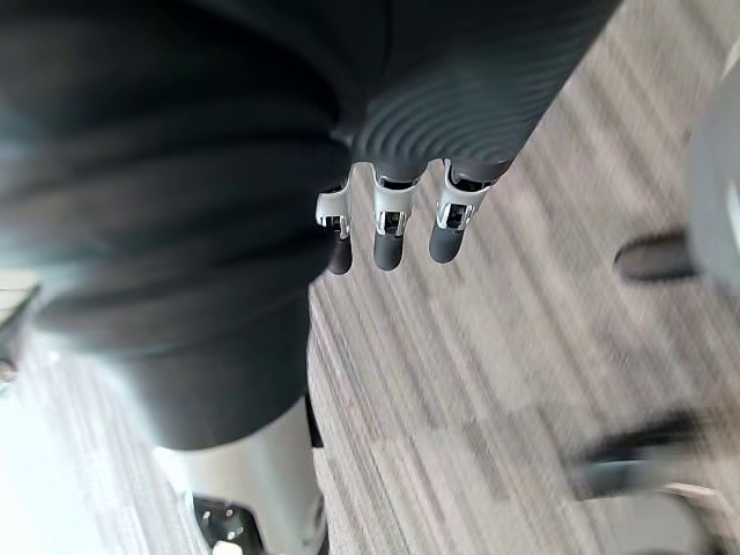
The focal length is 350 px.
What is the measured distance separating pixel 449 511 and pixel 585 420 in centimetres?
31.0

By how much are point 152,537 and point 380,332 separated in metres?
1.196

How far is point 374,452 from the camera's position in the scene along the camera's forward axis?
73.6 cm

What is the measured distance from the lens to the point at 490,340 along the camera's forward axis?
610 millimetres

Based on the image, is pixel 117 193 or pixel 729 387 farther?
pixel 729 387

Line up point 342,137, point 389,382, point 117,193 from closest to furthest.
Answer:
point 117,193, point 342,137, point 389,382

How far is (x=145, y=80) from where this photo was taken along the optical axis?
0.038 metres

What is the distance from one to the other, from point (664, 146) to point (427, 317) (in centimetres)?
42.5

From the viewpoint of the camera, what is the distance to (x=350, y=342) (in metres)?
0.740

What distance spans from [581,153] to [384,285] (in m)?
0.384

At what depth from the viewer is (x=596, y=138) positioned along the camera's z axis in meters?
0.512

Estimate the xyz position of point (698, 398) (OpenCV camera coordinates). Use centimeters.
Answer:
(46.9, 14.6, 47.9)

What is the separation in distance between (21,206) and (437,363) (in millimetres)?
656

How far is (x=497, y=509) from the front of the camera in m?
0.626

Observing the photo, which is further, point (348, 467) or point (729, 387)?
point (348, 467)

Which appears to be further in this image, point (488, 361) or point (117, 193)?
point (488, 361)

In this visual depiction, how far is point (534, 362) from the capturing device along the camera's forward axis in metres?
0.582

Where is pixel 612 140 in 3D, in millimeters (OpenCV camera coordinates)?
(363, -221, 503)

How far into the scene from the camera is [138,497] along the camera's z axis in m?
1.221

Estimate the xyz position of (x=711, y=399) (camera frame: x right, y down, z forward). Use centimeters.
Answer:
(48.1, 14.6, 47.2)

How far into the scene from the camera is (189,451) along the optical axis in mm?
61

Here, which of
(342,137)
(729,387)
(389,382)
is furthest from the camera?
(389,382)

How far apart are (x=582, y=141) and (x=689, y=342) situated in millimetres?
325
